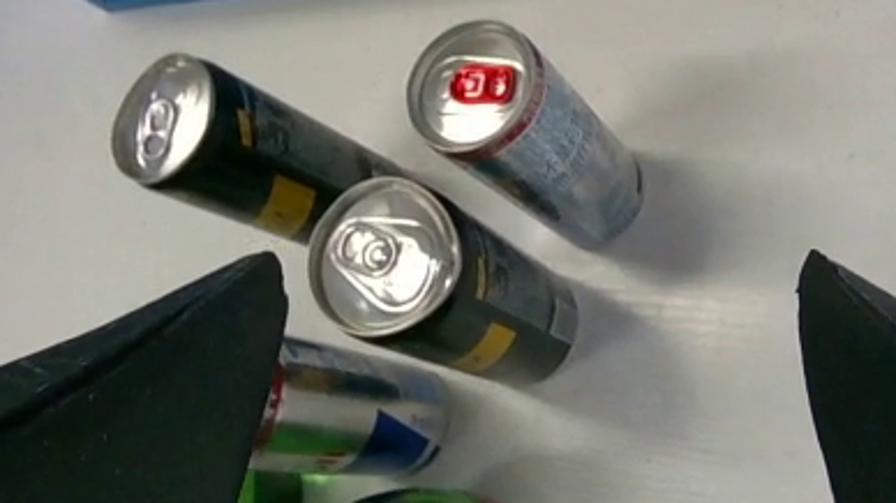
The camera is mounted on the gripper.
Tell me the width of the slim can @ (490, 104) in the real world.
about 1.9 inches

